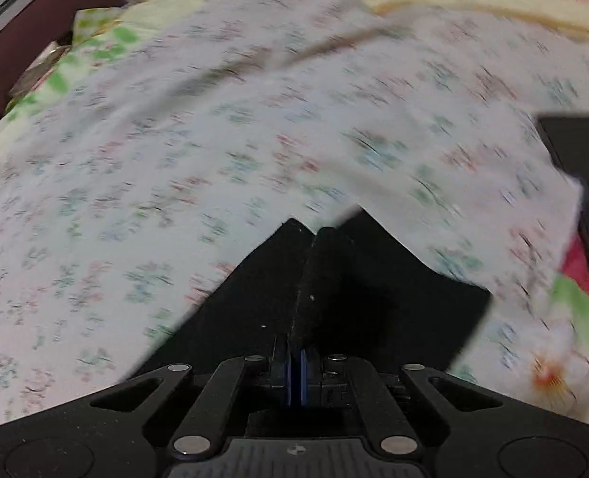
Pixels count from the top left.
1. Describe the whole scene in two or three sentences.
A dark gripper at the bottom of the view is pinching a piece of black cloth, which is raised into a fold. The cloth lies on a white sheet printed with small pink and green flowers. Patches of green, pink and yellow show near the edges, along with another dark item at the right.
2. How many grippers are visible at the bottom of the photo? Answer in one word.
One
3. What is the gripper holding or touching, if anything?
A piece of black cloth
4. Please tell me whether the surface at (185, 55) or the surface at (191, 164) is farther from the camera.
The surface at (185, 55)
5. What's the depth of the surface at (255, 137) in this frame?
0.30 m
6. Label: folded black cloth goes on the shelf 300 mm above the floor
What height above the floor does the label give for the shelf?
300 mm
